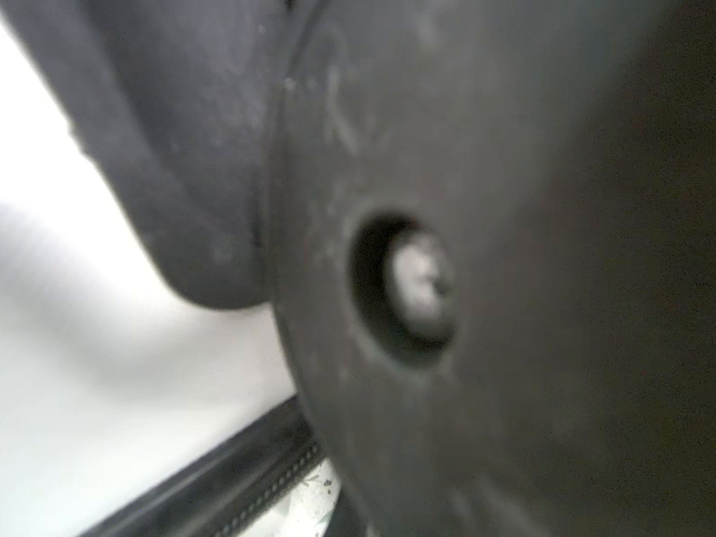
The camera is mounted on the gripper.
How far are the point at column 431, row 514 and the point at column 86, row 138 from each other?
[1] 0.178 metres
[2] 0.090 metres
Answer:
2
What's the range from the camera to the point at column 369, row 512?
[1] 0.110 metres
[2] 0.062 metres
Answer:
2
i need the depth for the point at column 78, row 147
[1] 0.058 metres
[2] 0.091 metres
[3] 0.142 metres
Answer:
1
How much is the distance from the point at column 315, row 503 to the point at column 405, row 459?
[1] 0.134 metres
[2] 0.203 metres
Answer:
1
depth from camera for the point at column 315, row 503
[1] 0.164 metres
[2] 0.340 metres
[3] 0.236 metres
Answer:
1
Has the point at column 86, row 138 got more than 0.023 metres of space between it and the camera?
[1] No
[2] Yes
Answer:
2
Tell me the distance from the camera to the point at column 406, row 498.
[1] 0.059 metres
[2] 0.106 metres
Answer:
1
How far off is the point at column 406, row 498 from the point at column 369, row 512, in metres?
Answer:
0.009 metres
